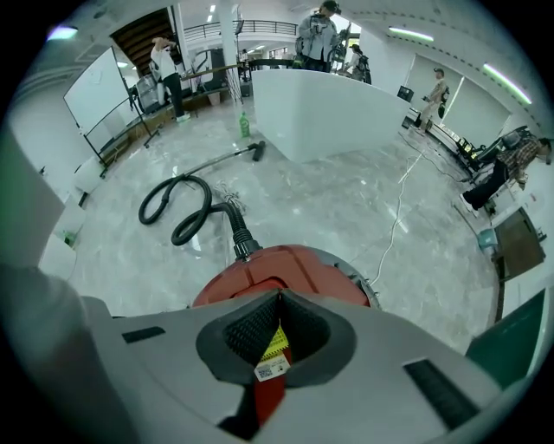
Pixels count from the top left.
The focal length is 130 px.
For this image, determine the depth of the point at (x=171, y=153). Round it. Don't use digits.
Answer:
One hundred nine centimetres.
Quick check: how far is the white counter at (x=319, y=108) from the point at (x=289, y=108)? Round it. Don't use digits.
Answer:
Eighteen centimetres.
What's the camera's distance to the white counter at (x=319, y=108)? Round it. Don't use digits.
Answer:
Fifty-nine centimetres.
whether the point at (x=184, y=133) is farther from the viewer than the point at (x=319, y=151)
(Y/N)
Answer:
Y.
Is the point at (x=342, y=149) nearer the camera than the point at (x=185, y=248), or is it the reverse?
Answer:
The point at (x=185, y=248).
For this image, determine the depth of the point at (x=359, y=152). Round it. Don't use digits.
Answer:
One hundred one centimetres.
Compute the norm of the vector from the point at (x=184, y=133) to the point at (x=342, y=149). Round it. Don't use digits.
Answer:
One hundred ninety-five centimetres.
